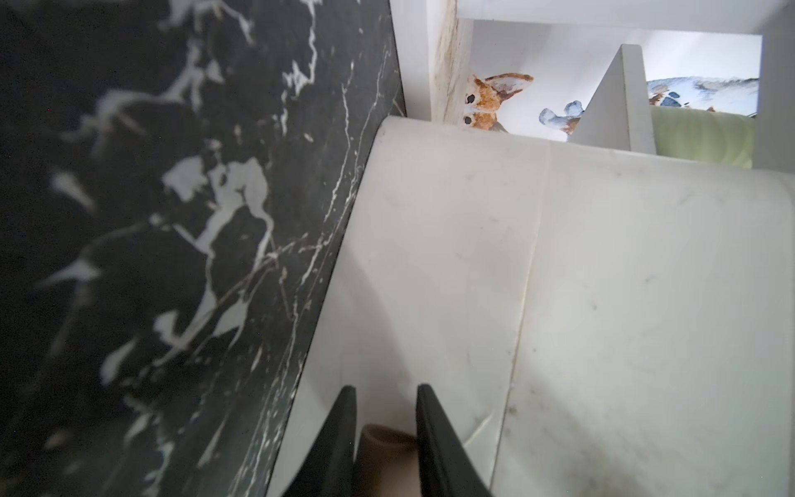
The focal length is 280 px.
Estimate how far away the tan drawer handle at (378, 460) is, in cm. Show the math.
Physical span ≈ 1.8 cm
Edges: (356, 460), (417, 460)
Span in the image = 417 - 356 = 61 px
Distance from the camera = focal length · physical span / span in the image = 280 · 1.8 / 61 = 8.3 cm
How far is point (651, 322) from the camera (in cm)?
9.1
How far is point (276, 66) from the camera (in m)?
0.064
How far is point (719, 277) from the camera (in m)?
0.090
